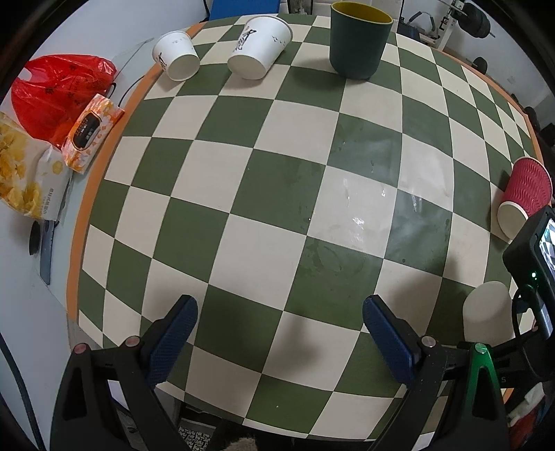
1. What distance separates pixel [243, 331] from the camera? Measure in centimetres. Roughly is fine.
Pixel [243, 331] sits about 19 cm away.
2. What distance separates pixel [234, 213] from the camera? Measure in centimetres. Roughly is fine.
Pixel [234, 213] sits about 21 cm away.
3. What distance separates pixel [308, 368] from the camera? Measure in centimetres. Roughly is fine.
Pixel [308, 368] sits about 18 cm away.
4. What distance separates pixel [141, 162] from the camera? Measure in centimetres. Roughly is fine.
Pixel [141, 162] sits about 23 cm away.
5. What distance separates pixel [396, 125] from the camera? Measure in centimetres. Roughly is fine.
Pixel [396, 125] sits about 20 cm away.
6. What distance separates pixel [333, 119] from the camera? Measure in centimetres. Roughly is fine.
Pixel [333, 119] sits about 21 cm away.
